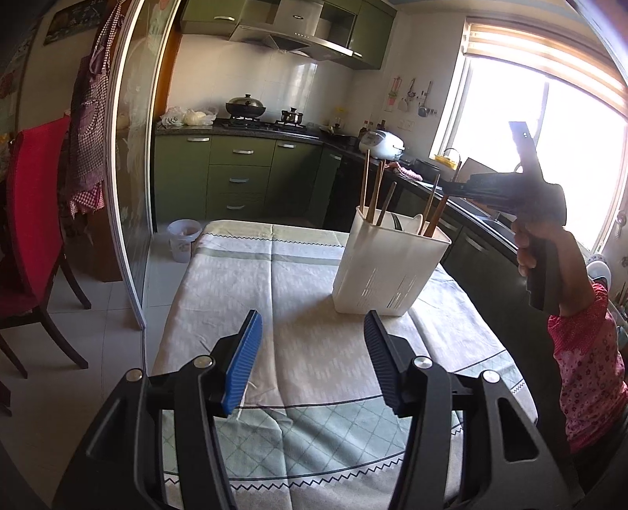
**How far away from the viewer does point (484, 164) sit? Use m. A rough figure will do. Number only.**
1.20

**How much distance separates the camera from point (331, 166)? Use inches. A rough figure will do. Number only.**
68

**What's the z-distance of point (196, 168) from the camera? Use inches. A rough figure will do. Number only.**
57

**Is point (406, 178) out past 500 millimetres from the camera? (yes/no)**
yes

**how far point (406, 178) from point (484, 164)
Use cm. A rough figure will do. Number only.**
64

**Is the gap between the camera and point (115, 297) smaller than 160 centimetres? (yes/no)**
yes

